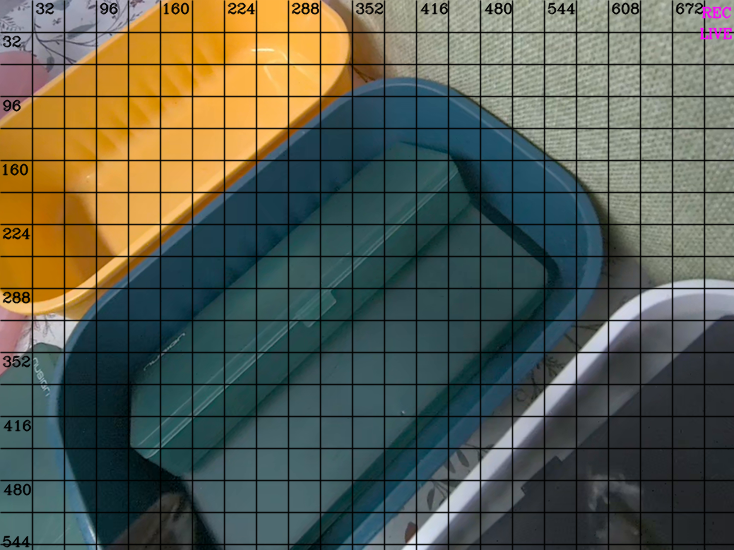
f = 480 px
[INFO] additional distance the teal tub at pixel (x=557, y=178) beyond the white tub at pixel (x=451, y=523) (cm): 4
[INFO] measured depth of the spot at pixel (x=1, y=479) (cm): 26
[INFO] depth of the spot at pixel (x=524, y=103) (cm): 21
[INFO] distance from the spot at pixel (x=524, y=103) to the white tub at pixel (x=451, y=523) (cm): 17
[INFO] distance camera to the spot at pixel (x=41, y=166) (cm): 35
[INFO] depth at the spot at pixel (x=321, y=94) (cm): 27
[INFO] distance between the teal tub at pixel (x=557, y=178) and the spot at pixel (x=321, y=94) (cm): 14
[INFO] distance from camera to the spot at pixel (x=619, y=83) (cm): 16
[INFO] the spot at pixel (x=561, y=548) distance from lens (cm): 17
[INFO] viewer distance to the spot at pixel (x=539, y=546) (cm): 17
